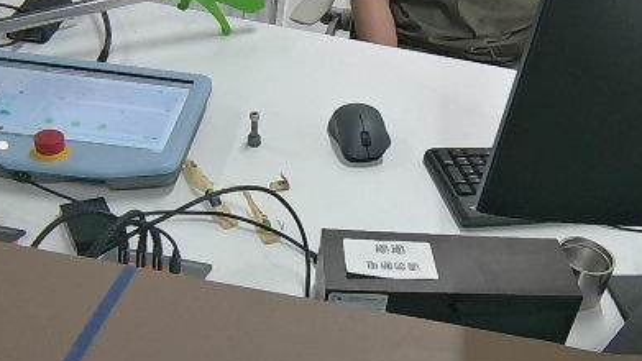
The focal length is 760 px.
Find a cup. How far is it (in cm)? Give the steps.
Pixel: (591, 261)
Opposite edges: (582, 238), (600, 294)
Size in pixels = sqrt((600 - 582)**2 + (294 - 238)**2) = 59 px
Actual size ~ 5.9 cm
Distance = focal length * actual size / size in pixels = 760 * 5.9 / 59 = 76.0 cm
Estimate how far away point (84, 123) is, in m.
0.829
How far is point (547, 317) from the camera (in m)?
0.669
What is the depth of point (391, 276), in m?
0.646
